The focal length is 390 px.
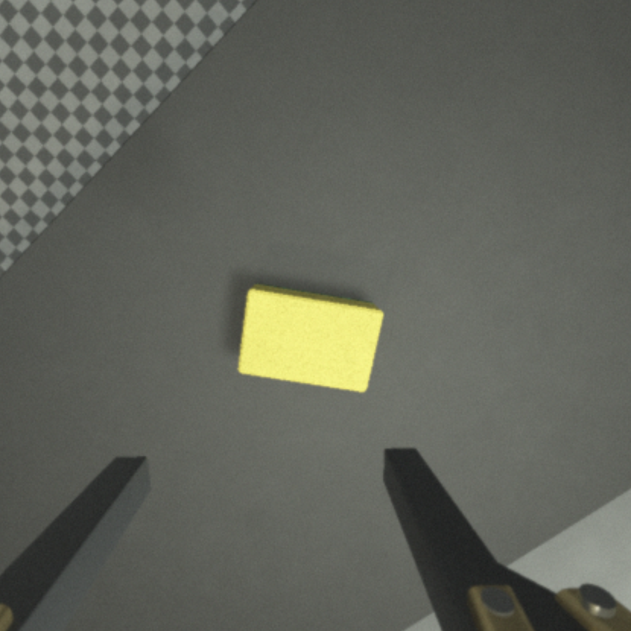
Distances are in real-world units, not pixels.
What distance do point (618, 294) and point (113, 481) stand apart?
0.404 m

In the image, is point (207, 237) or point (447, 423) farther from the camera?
point (447, 423)

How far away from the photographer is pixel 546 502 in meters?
0.388

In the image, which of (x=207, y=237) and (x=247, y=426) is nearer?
(x=207, y=237)

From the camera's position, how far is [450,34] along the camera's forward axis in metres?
0.300

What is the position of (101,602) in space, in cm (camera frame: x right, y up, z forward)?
(-23.7, -31.8, 40.1)

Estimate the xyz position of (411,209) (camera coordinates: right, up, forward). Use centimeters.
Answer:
(7.8, 8.5, 32.5)

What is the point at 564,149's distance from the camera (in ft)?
1.046

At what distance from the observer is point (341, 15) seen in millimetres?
295

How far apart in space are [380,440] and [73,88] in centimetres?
98.9

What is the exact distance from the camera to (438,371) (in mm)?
355

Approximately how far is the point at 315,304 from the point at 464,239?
13.9 cm

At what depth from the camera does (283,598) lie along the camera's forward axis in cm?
40.6

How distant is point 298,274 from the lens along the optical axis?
0.333 meters

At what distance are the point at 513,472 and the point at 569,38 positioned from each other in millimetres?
365

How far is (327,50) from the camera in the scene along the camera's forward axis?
0.299 m
